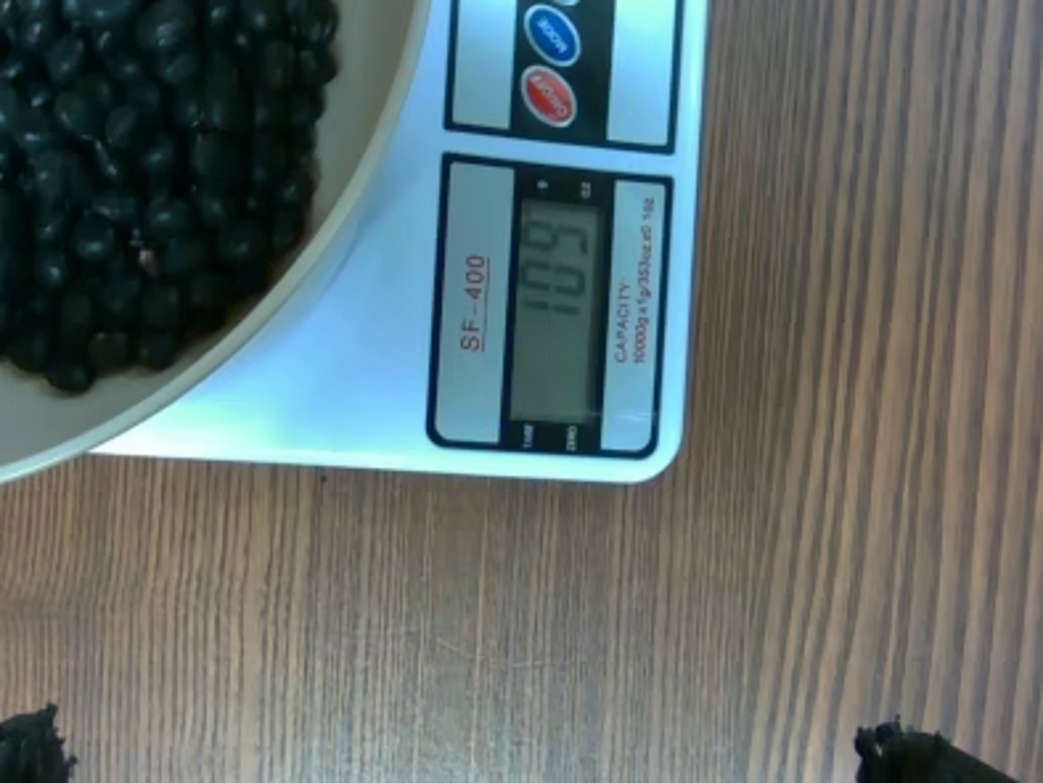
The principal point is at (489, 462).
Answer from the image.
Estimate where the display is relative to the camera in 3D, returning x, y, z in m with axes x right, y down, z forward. (0.016, -0.041, 0.202)
